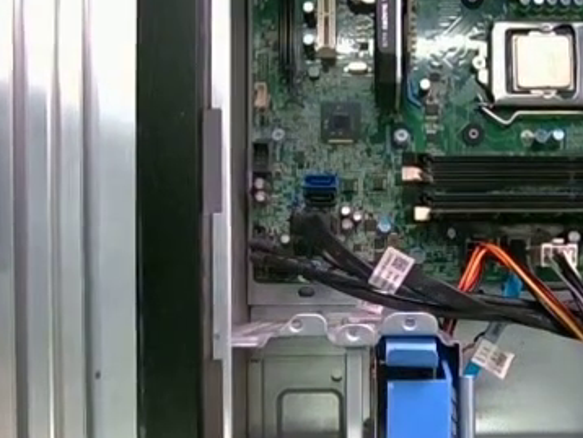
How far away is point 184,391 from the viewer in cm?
19.0

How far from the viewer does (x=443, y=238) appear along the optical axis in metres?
0.339

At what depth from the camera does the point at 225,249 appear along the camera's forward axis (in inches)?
7.82

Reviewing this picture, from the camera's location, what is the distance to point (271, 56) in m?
0.362

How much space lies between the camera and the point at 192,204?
7.68 inches

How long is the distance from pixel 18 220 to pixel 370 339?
0.855 ft

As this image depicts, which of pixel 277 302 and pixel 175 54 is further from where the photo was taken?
pixel 277 302

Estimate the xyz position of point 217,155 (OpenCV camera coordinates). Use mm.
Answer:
(-22, -19, 202)

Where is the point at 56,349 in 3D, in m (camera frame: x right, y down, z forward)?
(-0.132, 0.074, 0.379)

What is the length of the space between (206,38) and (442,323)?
16.1 cm

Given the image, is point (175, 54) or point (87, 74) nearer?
point (175, 54)

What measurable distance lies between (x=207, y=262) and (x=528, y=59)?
0.230m

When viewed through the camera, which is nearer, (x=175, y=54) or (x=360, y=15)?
(x=175, y=54)

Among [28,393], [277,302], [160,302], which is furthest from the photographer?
[28,393]

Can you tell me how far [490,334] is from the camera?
295 millimetres

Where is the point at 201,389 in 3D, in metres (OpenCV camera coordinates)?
(-0.027, 0.051, 0.192)

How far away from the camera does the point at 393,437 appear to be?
0.197 m

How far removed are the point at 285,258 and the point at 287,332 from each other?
0.336 feet

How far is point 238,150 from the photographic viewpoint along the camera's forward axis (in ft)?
1.076

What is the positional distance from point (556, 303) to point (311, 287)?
13.2 centimetres

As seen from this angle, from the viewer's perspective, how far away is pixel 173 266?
0.636 ft

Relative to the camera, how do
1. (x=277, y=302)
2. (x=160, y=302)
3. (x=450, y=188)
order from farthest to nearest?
1. (x=277, y=302)
2. (x=450, y=188)
3. (x=160, y=302)

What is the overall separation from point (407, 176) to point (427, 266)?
0.050m
